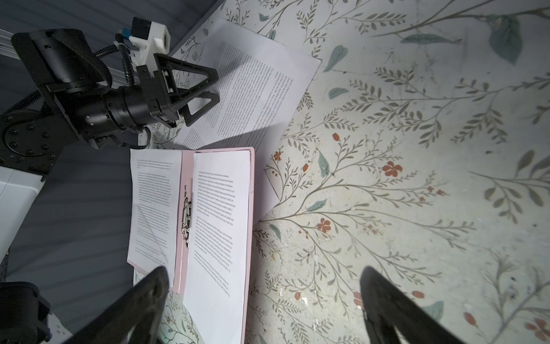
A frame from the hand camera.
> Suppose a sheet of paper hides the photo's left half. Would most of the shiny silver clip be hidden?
Yes.
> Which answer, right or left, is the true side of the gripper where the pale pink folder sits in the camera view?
Left.
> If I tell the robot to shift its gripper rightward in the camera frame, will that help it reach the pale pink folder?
No.
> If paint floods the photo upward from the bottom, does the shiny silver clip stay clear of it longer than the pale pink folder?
No.
